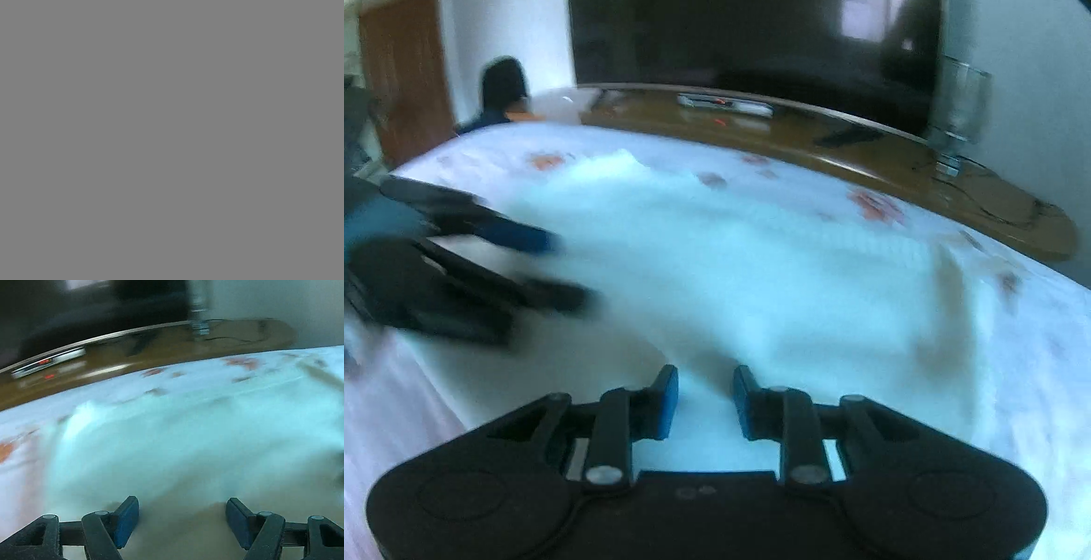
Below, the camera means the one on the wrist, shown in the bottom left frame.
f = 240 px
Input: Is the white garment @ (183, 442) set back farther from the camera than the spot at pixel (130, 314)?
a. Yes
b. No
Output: b
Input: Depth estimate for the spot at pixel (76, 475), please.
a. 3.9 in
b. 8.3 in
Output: b
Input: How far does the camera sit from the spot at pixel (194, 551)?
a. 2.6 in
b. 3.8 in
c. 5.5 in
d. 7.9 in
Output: c
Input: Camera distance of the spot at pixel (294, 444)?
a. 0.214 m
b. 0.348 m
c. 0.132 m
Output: a
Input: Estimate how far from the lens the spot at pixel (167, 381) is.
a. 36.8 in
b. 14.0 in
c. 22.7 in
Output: b
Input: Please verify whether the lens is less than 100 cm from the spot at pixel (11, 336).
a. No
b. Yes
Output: b
